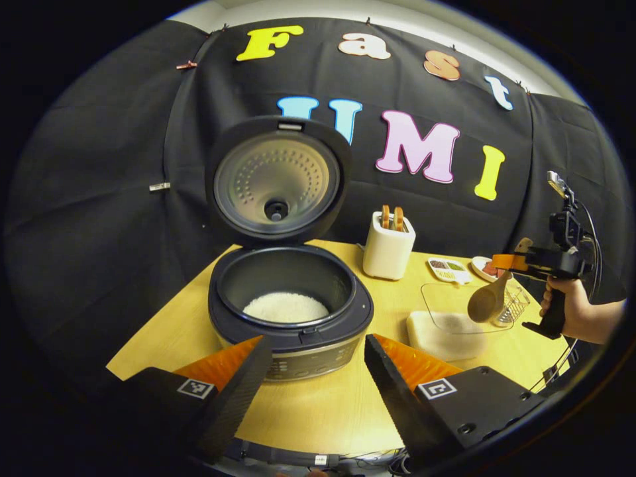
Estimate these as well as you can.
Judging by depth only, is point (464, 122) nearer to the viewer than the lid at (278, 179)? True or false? false
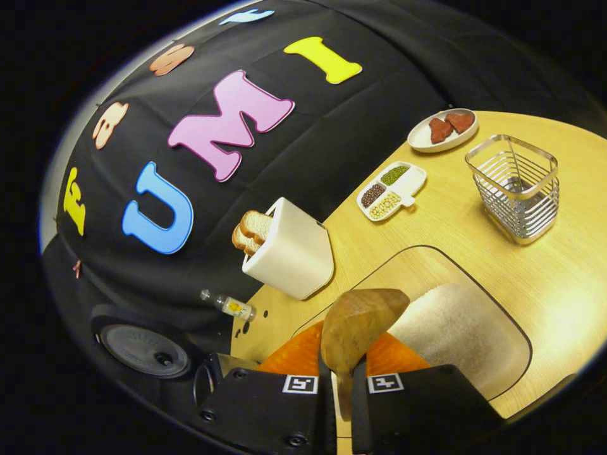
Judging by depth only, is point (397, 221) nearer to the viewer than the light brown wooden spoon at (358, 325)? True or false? false
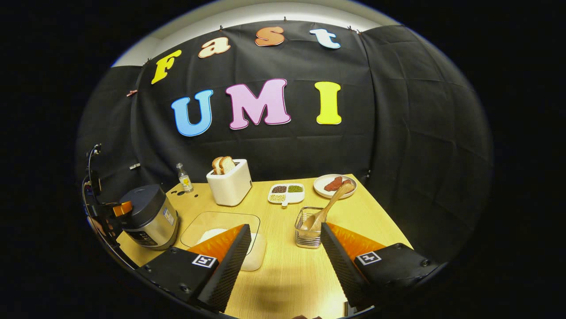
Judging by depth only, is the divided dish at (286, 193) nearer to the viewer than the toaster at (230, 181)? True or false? false
